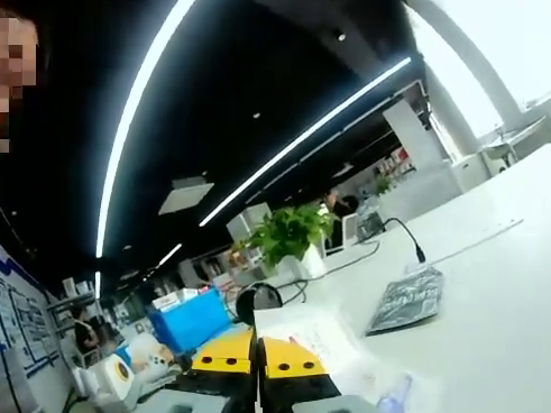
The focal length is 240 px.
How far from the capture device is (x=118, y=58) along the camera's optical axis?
141.9 cm

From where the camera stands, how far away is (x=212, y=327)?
2.210 feet

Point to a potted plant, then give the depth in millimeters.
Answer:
(286, 240), 903 millimeters

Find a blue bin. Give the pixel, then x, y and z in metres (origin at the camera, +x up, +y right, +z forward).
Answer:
(190, 319), at (-0.342, -0.260, 0.635)

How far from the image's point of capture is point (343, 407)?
47 mm

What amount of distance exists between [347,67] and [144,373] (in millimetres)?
3762

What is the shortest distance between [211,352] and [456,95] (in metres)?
4.275

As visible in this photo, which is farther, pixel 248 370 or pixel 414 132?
pixel 414 132

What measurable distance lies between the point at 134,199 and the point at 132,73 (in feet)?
8.195

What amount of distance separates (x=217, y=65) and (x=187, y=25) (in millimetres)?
654

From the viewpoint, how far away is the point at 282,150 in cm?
447.2

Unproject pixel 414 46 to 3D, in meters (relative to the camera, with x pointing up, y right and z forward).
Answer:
(2.696, 2.309, 2.778)

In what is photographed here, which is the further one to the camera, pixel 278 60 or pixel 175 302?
pixel 278 60

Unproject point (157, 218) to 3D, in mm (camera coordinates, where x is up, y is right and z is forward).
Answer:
(-224, -2488, 4602)

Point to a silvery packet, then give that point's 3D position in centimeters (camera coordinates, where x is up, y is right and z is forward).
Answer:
(403, 301), at (-14.9, 20.8, 32.2)

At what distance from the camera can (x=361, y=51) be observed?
266.9 cm

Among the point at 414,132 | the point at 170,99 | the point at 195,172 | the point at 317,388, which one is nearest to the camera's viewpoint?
the point at 317,388

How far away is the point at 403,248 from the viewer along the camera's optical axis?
62.5cm

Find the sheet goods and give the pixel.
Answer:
[339,350]

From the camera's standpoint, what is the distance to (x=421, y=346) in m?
0.200

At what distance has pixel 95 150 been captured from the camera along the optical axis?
2.197 meters
